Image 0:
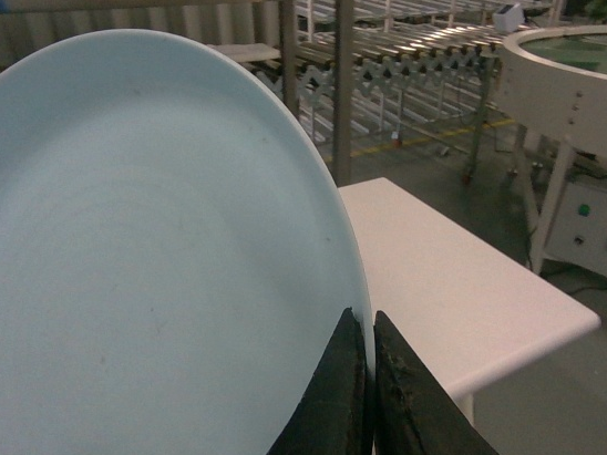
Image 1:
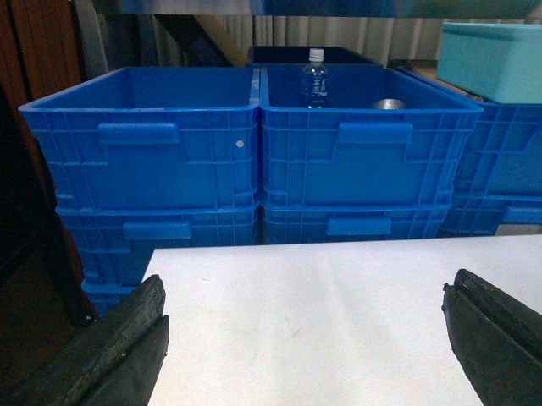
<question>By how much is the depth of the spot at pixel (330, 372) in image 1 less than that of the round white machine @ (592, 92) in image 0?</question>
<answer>101.2 centimetres</answer>
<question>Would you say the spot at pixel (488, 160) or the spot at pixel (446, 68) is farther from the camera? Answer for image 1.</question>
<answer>the spot at pixel (446, 68)</answer>
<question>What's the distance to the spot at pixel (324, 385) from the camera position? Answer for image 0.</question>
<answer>7.5 centimetres</answer>
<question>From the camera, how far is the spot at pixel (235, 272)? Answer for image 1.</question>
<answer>49.2 centimetres</answer>
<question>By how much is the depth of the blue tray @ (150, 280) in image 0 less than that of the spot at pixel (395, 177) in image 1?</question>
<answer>39.6 centimetres</answer>
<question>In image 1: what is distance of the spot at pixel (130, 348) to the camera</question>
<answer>8.4 centimetres</answer>
